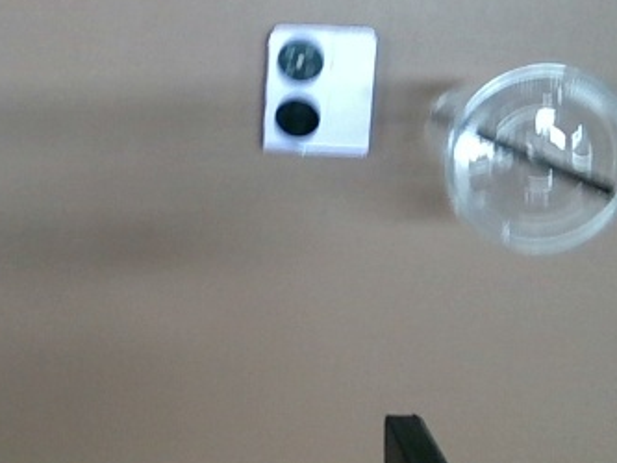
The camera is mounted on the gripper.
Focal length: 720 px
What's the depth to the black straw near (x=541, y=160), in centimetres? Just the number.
38.5

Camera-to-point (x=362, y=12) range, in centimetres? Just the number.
49.3

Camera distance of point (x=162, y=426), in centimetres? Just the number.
57.1

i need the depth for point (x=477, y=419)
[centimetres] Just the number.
58.0

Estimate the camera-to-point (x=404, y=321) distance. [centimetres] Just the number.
55.6

